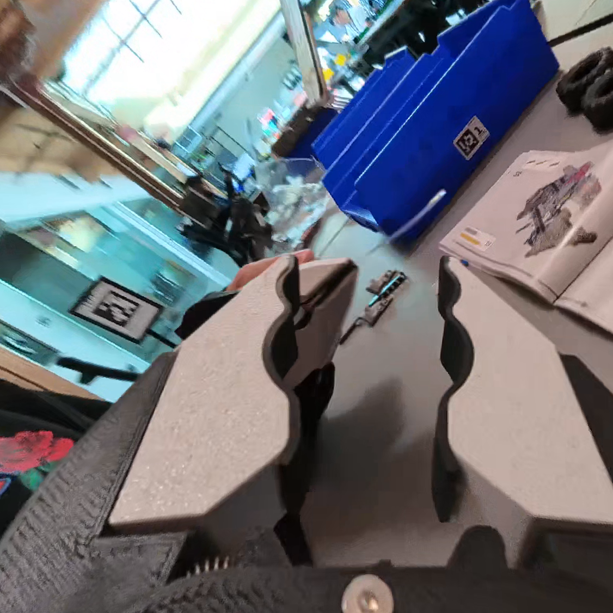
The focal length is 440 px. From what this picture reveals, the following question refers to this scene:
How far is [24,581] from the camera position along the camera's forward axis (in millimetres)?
62

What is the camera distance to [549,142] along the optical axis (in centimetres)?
39.2

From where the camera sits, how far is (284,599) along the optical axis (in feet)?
0.169

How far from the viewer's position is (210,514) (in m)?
0.066

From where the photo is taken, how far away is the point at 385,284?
1.631 feet

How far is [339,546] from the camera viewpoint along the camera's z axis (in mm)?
306

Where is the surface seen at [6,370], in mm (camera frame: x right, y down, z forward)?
(-508, 110, 857)

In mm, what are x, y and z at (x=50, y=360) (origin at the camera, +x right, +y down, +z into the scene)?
(-2297, 493, 4487)

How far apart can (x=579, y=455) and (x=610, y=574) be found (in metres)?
0.018

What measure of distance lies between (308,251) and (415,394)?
153 mm

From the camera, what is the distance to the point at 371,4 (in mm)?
4318

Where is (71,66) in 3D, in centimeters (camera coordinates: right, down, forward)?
(-248.8, -264.1, 519.0)

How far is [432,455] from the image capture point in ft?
0.921

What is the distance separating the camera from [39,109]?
4.817 m
